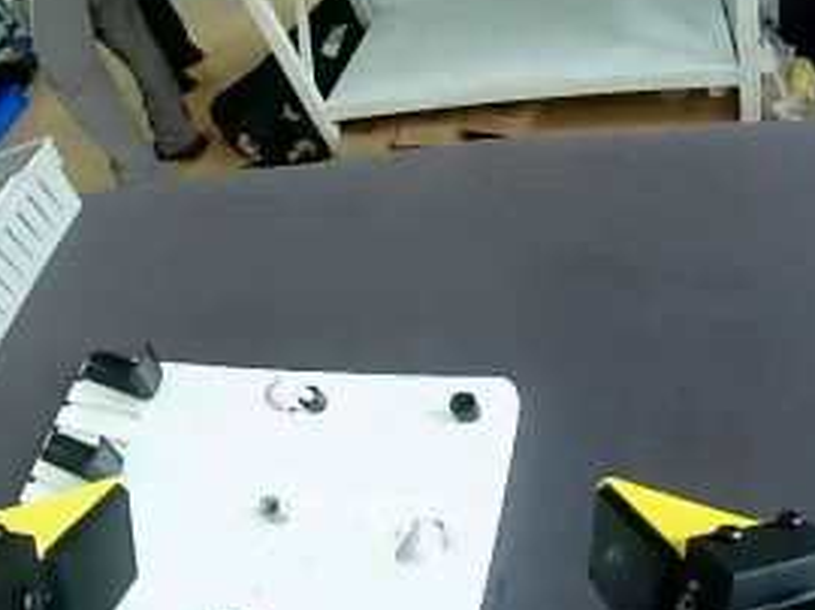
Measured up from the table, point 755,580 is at 175 millimeters.
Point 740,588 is 176 millimeters above the table.
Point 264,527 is 0 millimeters above the table.
